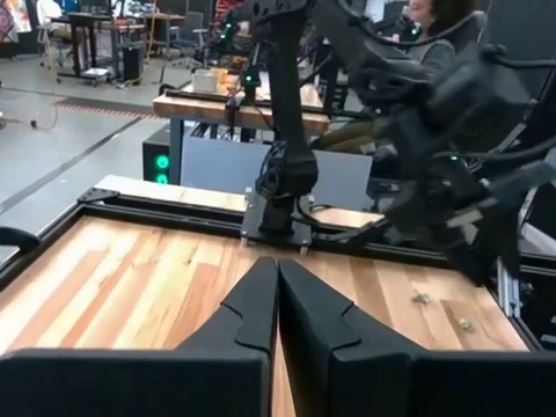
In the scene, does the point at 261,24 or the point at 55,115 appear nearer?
the point at 261,24

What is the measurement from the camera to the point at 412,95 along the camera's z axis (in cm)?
41.4

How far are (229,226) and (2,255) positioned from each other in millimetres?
367

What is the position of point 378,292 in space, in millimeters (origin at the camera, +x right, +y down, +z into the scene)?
(156, 132, 602)

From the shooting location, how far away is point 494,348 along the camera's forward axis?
53.1cm

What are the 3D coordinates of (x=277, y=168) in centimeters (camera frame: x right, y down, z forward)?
(-0.2, -6.6, 62.8)

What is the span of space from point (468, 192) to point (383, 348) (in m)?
0.379

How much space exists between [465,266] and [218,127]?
143.7cm

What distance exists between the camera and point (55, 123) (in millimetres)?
3618

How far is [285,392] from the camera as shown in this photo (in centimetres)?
41.7

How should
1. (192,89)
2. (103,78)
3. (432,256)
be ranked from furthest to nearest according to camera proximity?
1. (103,78)
2. (192,89)
3. (432,256)

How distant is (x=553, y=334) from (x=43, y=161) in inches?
127.04

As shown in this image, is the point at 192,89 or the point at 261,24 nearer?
the point at 261,24

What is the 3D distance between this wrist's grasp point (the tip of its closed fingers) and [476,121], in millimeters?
350

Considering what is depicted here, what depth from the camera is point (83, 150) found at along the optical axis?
10.223 ft

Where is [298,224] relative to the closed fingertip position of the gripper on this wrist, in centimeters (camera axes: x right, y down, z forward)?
(3.6, 0.9, 59.6)

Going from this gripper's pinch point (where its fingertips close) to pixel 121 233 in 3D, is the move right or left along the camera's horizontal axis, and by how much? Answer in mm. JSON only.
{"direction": "left", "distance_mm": 279}

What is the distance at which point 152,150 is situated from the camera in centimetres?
211.3

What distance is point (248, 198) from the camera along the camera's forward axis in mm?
790

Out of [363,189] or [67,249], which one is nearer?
[67,249]

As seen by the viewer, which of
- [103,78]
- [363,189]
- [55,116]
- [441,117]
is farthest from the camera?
[103,78]

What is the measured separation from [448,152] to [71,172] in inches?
114.81

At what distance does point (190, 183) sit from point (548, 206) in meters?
2.429

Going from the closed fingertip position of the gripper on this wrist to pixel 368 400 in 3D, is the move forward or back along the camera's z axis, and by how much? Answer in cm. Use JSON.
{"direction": "back", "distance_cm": 6.2}

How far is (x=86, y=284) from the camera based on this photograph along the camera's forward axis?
0.515 meters

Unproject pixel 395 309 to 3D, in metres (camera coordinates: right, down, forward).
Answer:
(0.173, 0.151, 0.571)

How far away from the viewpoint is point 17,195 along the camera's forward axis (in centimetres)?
233.0
